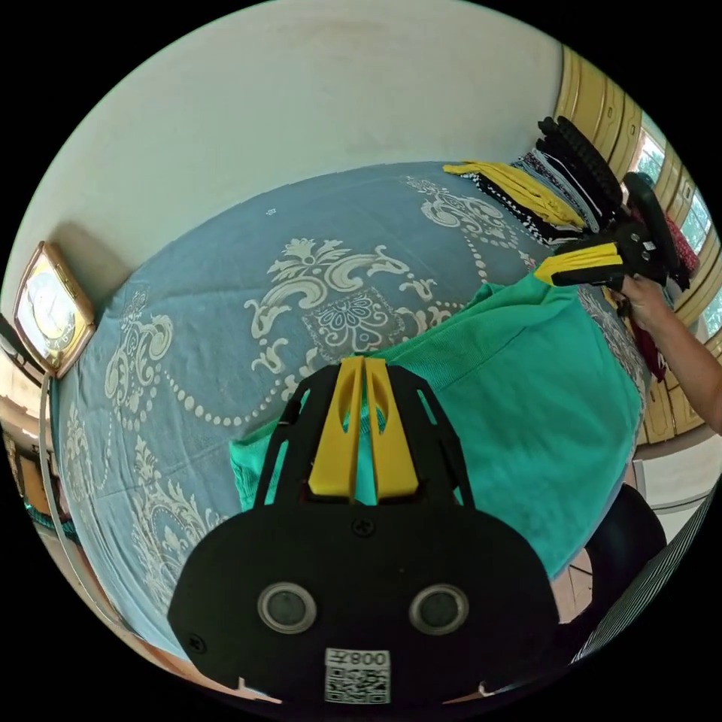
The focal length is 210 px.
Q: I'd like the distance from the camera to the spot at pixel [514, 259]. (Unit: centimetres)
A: approximately 31.6 cm
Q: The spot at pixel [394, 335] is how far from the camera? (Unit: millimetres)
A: approximately 257 mm
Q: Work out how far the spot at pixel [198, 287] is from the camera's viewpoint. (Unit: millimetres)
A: approximately 290 mm
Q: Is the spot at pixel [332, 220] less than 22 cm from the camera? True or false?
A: false
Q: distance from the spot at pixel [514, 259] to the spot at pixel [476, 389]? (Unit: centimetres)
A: approximately 30.6 cm
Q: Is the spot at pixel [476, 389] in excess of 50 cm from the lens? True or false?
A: false
